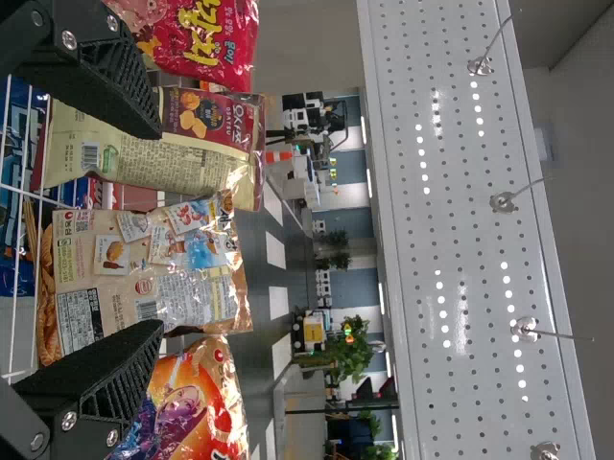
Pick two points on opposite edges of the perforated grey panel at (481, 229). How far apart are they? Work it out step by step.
True span ≈ 19.1 cm
Edge pixels: (380, 241), (551, 221)
Span in pixels = √((551 - 380)² + (241 - 221)²) = 172 px
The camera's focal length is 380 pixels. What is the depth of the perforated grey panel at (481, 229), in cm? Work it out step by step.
Depth = focal length · true span / span in pixels = 380 · 19.1 / 172 = 42.2 cm
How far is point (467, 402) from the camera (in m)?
0.40
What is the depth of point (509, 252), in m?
0.42
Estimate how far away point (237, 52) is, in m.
0.50
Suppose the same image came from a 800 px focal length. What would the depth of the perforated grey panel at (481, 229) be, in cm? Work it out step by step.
Depth = focal length · true span / span in pixels = 800 · 19.1 / 172 = 88.8 cm
